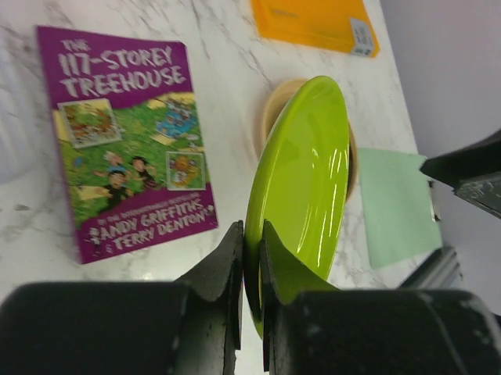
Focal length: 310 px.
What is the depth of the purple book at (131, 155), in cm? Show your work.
Real size ≈ 19.4 cm
Edges: (110, 36), (148, 245)
Apparent size = √((148 - 110)² + (245 - 36)²) = 212 px
Depth = focal length × real size / apparent size = 310 × 19.4 / 212 = 28.4 cm
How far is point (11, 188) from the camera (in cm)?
23.8
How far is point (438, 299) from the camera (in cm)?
3.3
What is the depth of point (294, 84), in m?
0.428
